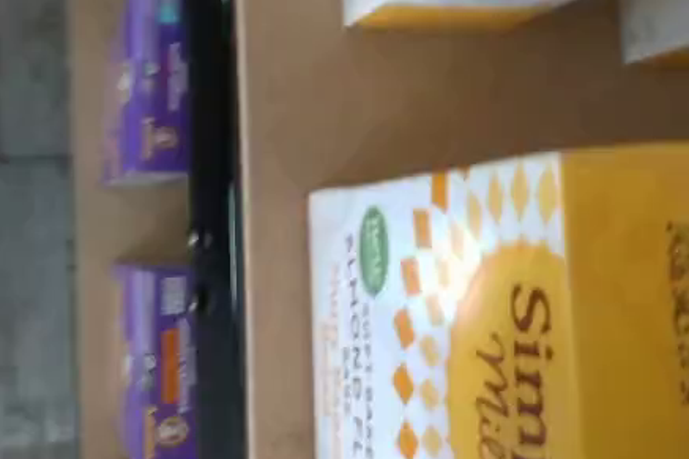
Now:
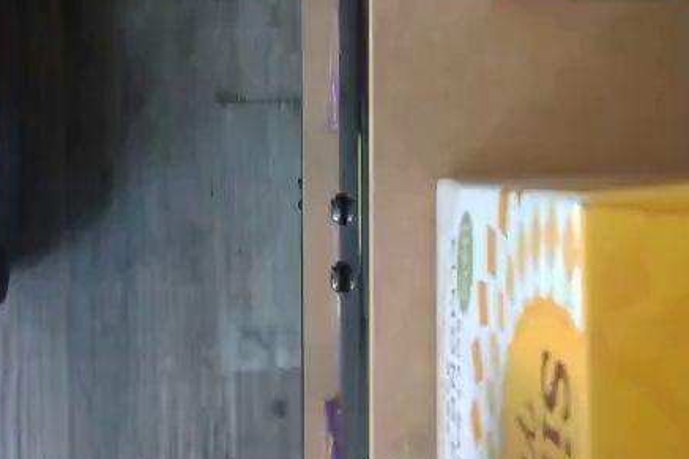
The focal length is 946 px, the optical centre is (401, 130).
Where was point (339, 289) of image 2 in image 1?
[197, 310]
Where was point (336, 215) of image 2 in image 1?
[195, 238]
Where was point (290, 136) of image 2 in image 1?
[58, 195]
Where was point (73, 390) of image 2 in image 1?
out of view
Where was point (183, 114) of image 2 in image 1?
out of view
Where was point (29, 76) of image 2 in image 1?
out of view
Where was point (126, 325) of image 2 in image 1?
out of view
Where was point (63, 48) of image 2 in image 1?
out of view
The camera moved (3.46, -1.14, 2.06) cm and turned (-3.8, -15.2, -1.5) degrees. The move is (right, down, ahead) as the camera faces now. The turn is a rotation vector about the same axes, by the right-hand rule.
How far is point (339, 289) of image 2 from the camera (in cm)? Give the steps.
In image 1: (197, 310)
Lens distortion: small
Without the rotation = (197, 310) rotated by (3.8, 15.2, 1.5) degrees = (448, 240)
Parallax in x = 448 - 339 = 109 px
Pixels from centre = 448 - 401 = 47 px
Depth = (focal length * move right - pixels from centre * move ahead) / parallax = (946 * 3.46 - 47 * 2.06) / 109 = (3273.16 - 96.82) / 109 = 3176.34 / 109 = 29.1 cm
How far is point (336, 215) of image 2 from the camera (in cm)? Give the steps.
In image 1: (195, 238)
Lens distortion: small
Without the rotation = (195, 238) rotated by (3.8, 15.2, 1.5) degrees = (448, 171)
Parallax in x = 448 - 336 = 112 px
Pixels from centre = 448 - 401 = 47 px
Depth = (focal length * move right - pixels from centre * move ahead) / parallax = (946 * 3.46 - 47 * 2.06) / 112 = (3273.16 - 96.82) / 112 = 3176.34 / 112 = 28.4 cm
